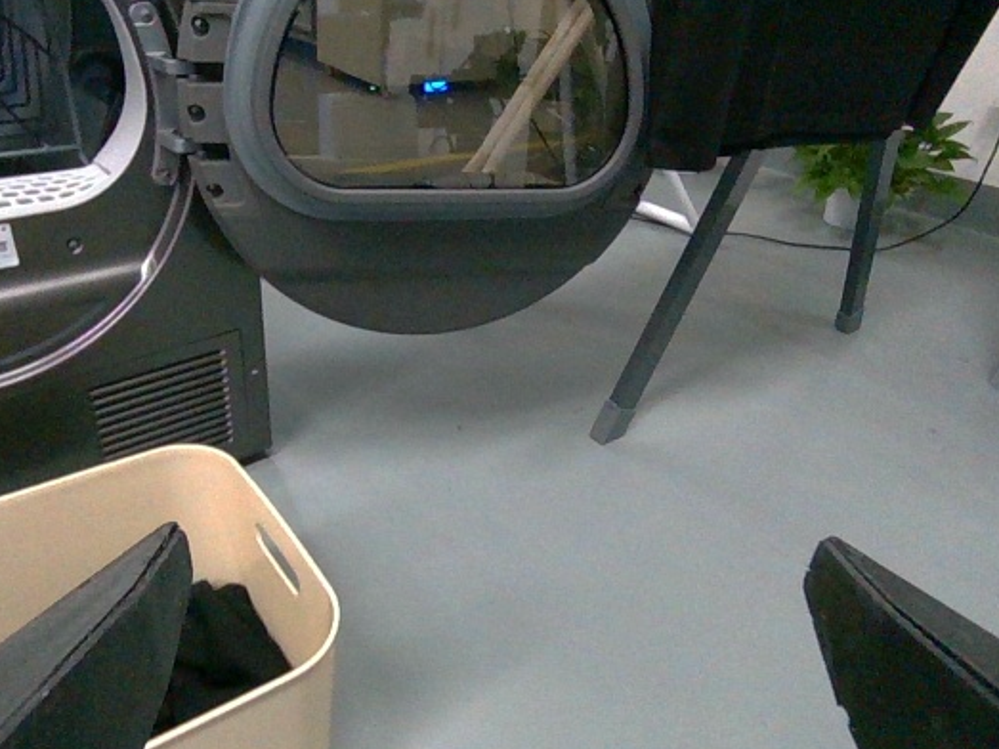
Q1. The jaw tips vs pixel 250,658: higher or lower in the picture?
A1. In the picture, the jaw tips appear higher than pixel 250,658.

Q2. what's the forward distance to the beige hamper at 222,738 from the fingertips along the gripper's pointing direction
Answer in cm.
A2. Around 20.2 centimeters forward.

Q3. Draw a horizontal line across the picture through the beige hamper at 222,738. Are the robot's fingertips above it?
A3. Yes.

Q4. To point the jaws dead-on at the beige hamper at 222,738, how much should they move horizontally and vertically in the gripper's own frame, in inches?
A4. It's 4.8 inches left and 11.9 inches down in the gripper's frame.

